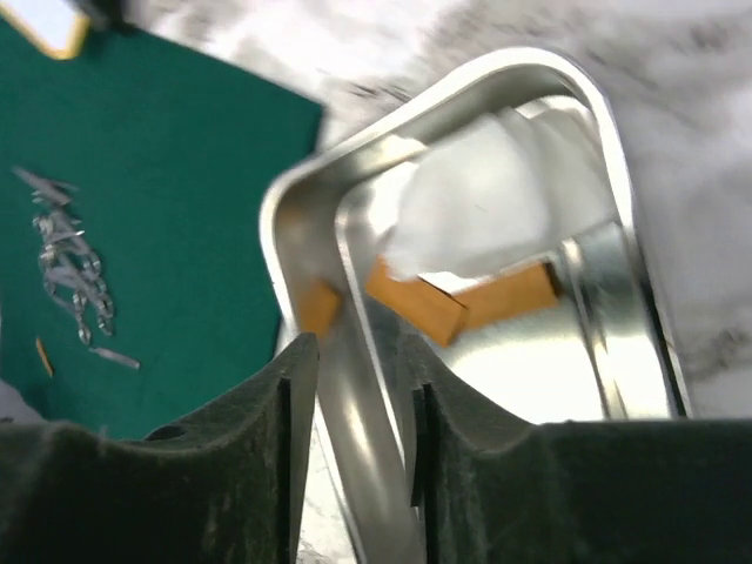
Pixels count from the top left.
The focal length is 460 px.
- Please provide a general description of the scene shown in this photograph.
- A shiny metal tray holding orange blocks and a crumpled white item rests on a marble-patterned surface. To its left is a dark green mat with a cluster of small silvery items on it. The dark jaws of a gripper are visible along the bottom of the view.
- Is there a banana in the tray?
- No, there is no banana in the tray.
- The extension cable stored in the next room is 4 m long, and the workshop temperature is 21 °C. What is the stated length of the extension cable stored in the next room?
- The extension cable is stated to be 4 m long.
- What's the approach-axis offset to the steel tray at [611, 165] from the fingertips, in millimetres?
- 21 millimetres
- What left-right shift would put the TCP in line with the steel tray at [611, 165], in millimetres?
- right by 70 millimetres
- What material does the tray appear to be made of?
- Shiny metal.
